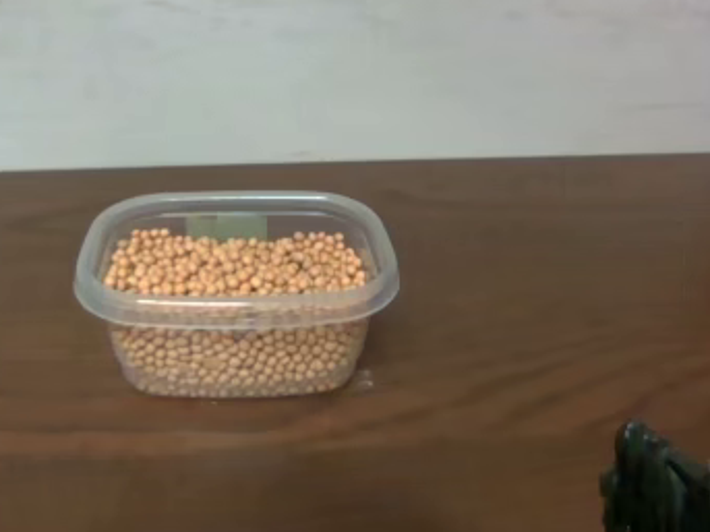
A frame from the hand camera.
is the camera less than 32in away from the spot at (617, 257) yep
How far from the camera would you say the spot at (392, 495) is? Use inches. I'd say 11.9in.
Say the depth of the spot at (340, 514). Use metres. Close to 0.291m.
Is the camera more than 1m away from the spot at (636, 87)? nope
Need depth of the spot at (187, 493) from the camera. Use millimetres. About 292mm.
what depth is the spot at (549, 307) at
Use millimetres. The spot at (549, 307) sits about 440mm away.
